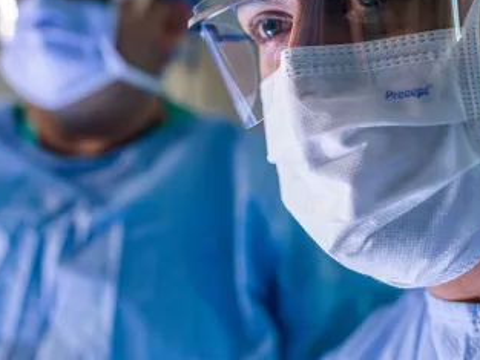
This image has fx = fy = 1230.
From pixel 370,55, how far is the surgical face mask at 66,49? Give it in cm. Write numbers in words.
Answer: Fifty-three centimetres.
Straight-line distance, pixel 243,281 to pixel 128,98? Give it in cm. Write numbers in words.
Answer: Thirty centimetres.
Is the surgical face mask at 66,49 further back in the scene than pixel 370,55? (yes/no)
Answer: Yes.
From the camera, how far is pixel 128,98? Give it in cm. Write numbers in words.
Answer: One hundred forty-nine centimetres.
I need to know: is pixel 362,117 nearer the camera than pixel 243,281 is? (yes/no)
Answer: Yes.
